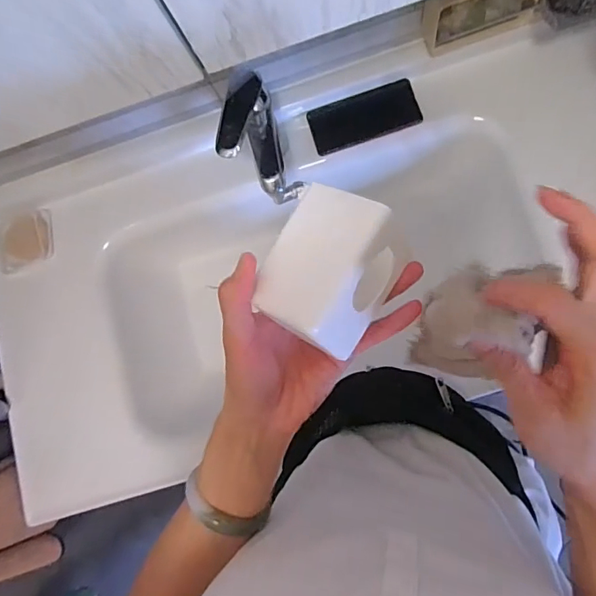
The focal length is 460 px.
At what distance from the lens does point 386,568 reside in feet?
0.919

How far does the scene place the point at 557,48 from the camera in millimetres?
636

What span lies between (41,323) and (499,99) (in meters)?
0.783

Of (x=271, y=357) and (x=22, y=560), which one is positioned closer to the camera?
(x=271, y=357)

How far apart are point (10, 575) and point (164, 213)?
1.858 ft

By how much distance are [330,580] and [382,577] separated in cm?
3.1

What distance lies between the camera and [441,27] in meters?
0.558

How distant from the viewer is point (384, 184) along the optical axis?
2.259ft

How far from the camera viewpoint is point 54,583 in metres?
0.828

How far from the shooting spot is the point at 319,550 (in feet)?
0.976

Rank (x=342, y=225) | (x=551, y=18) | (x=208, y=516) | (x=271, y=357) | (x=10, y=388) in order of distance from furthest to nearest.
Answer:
(x=10, y=388) > (x=551, y=18) > (x=208, y=516) > (x=271, y=357) > (x=342, y=225)

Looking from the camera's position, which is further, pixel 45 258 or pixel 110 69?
pixel 45 258

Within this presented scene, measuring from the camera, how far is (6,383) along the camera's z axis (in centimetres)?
70.9

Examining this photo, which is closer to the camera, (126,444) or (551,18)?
(551,18)

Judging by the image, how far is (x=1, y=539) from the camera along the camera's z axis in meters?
0.685

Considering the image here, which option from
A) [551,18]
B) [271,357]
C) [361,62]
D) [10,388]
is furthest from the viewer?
[10,388]

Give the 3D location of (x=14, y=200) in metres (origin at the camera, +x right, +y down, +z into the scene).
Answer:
(-0.428, -0.151, 0.715)

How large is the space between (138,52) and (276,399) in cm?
28.0

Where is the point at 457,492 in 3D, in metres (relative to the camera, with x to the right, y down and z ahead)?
(0.139, 0.167, 0.397)

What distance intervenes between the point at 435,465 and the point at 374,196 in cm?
41.0

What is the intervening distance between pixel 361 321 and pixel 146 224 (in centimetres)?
53.2

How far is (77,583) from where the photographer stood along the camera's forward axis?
82.7 centimetres

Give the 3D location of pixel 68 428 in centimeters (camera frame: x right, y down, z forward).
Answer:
(-33.7, 19.2, 70.8)
